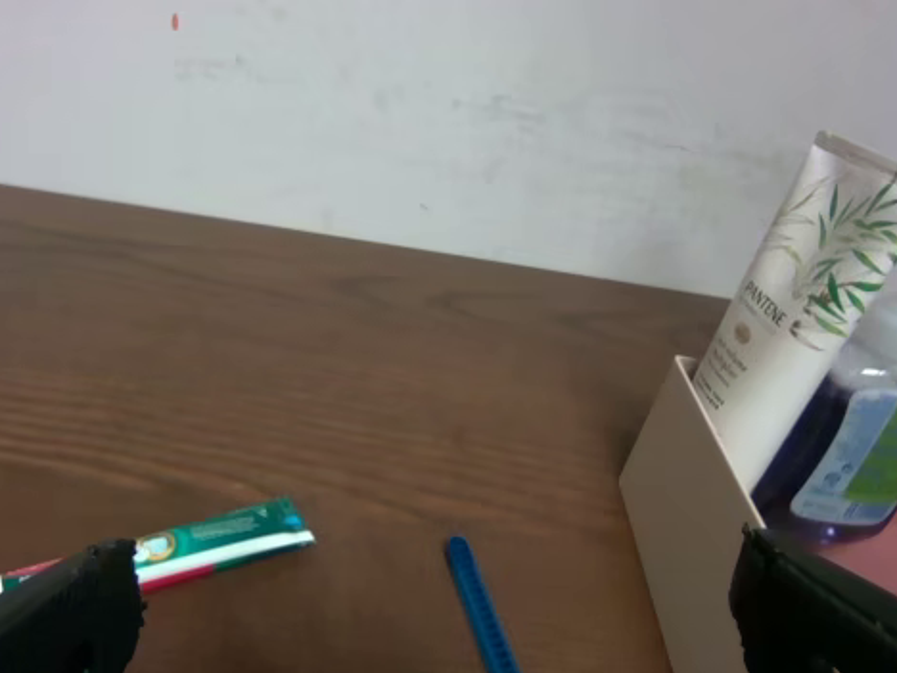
Is the tube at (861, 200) too wide for fingers limited to a 9cm opening?
Answer:
no
To head to the bottle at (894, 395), should the tube move down or up in the image?
Answer:
down
In which horizontal direction must the bottle be translated to be centred in the frame?
Answer:
left
